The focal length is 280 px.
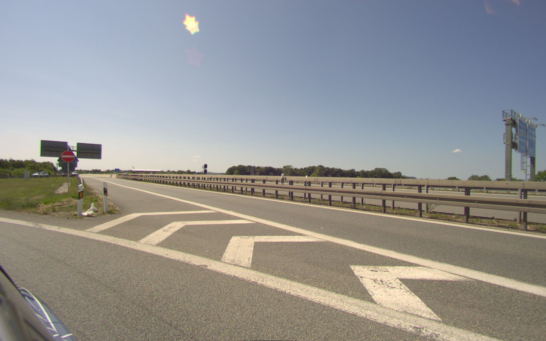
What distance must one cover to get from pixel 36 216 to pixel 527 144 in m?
53.1

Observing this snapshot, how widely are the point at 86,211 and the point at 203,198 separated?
18.5 ft

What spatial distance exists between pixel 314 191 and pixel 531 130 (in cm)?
4655

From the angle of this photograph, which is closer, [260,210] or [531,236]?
[531,236]

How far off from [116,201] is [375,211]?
37.9ft

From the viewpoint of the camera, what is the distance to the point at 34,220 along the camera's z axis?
29.5 feet

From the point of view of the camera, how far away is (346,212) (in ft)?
31.9

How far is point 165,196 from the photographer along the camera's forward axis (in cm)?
1664

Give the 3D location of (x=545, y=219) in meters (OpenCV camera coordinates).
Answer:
(9.03, 1.60, 9.28)

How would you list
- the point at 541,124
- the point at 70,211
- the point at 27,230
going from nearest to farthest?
1. the point at 27,230
2. the point at 70,211
3. the point at 541,124

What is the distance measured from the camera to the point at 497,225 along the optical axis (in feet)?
25.8

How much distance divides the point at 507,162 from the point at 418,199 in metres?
37.4

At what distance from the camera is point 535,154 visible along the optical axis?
4281cm

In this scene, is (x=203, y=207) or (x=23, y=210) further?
(x=23, y=210)

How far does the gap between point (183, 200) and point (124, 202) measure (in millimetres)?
2709

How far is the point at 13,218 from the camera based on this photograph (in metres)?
9.42

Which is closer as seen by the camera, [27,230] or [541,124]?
[27,230]

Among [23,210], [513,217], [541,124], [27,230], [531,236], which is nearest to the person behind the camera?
[531,236]

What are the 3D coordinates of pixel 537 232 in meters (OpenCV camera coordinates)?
(6.43, 1.46, 6.80)

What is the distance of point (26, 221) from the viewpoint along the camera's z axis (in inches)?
345

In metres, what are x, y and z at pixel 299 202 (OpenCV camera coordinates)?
(1.52, 1.56, 13.82)

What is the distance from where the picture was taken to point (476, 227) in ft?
23.0

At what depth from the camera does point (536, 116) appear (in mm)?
36348
